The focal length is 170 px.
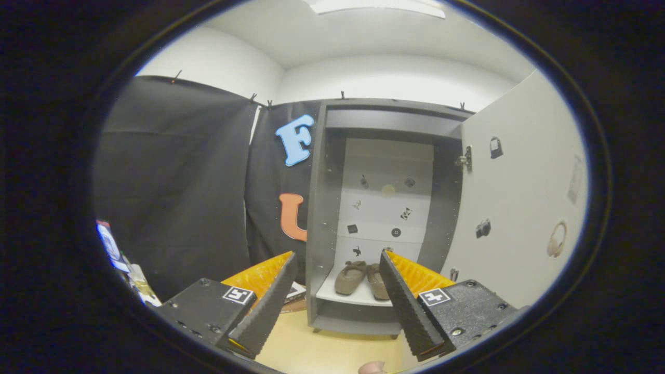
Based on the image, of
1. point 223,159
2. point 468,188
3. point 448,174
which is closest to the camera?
point 468,188

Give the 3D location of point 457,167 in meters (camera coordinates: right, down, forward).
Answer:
(0.332, -0.084, 0.383)

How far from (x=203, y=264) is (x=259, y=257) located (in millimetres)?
452

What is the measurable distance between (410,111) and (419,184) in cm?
34.1

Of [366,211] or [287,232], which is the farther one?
[287,232]

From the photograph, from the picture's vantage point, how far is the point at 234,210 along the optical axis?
1014 millimetres

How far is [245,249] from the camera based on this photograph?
1.10m

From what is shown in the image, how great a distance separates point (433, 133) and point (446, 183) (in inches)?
7.81

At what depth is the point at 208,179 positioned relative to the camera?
829mm

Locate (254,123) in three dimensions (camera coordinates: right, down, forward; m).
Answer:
(-0.624, -0.605, 1.064)

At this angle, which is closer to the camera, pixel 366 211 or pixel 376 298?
pixel 376 298

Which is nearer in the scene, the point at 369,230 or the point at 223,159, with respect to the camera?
the point at 369,230

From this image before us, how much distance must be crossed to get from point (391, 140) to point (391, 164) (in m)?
0.12

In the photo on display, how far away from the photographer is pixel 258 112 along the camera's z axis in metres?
1.08

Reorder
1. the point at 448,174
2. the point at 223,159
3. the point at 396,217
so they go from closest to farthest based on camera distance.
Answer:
the point at 448,174 < the point at 396,217 < the point at 223,159

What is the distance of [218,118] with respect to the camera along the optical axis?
31.33 inches

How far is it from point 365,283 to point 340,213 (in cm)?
33.8

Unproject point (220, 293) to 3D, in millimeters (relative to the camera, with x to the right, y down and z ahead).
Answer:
(-65, 63, 60)

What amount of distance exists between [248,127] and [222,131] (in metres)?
0.22

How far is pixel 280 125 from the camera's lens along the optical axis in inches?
41.48

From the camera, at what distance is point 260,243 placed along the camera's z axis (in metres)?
1.09

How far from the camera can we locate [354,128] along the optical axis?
41.6 cm

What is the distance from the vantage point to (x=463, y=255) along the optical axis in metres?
0.28
